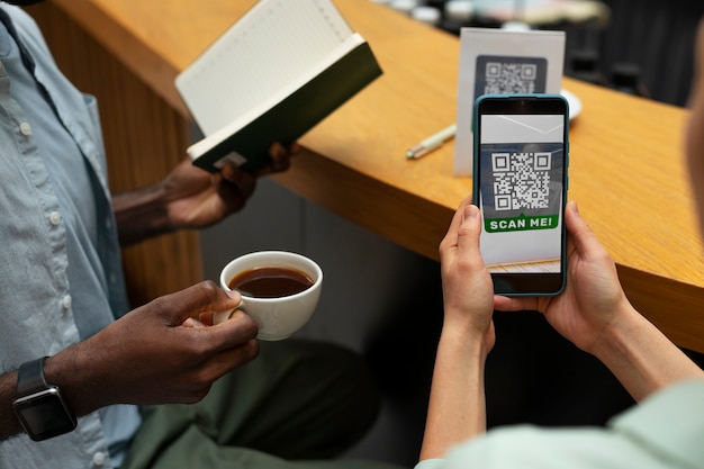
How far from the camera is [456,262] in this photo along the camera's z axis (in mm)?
808

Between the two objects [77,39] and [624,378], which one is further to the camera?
[77,39]

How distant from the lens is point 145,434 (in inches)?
43.1

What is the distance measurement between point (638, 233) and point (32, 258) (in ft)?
2.40

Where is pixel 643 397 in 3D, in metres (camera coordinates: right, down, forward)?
(0.30, 0.16, 0.78)

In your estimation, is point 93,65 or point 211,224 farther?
point 93,65

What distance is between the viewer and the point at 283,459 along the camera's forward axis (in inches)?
46.2

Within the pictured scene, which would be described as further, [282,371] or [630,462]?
[282,371]

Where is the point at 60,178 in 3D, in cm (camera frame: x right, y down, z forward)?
(-39, -8, 104)

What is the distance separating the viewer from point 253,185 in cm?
119

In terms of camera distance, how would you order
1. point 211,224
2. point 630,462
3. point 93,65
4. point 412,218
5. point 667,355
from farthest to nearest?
point 93,65
point 211,224
point 412,218
point 667,355
point 630,462

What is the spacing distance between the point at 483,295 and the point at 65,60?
1745 millimetres

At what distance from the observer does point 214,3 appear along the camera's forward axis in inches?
66.6

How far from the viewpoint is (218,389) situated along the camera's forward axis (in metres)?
1.21

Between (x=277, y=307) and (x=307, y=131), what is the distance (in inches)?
14.5

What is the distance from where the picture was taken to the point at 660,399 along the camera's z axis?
50cm

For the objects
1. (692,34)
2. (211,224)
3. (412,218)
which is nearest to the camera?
(412,218)

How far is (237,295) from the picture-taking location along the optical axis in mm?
819

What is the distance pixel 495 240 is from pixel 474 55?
11.9 inches

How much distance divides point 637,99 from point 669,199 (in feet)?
1.33

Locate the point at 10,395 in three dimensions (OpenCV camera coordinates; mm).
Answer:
(-380, 179, 858)

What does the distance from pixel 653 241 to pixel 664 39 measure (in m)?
2.22

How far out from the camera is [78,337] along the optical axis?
1021mm
